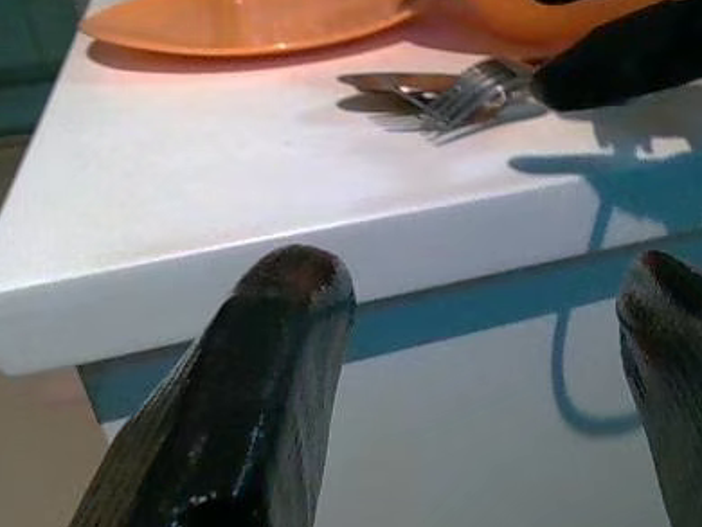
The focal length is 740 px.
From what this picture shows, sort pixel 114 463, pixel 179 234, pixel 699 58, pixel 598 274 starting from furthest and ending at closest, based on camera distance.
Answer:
1. pixel 598 274
2. pixel 179 234
3. pixel 699 58
4. pixel 114 463

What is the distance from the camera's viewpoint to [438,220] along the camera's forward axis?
25.8cm

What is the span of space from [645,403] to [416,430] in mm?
248

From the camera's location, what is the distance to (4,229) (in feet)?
0.881

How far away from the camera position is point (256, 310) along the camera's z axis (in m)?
0.080

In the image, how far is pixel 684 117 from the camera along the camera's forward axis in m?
0.297

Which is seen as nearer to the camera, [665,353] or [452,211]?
[665,353]

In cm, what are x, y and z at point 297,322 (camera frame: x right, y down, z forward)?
(-0.5, 0.6, 7.8)

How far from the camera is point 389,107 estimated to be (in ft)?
1.098

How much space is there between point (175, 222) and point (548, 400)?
192 mm

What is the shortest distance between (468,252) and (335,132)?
88mm

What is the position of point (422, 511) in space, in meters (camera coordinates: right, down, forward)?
(0.036, 0.123, 0.372)

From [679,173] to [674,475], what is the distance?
21.2cm

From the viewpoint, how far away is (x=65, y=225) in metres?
0.268

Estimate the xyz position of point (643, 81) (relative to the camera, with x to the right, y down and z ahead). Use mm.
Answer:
(95, -59, 227)

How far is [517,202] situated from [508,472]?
0.168 metres

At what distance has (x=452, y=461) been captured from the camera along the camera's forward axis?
0.355 m

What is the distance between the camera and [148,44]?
402 mm

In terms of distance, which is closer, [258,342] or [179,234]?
[258,342]

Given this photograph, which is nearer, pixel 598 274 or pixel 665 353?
pixel 665 353

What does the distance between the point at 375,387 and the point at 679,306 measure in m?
0.245

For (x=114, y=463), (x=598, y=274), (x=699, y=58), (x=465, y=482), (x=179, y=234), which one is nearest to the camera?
(x=114, y=463)

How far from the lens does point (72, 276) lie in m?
0.242
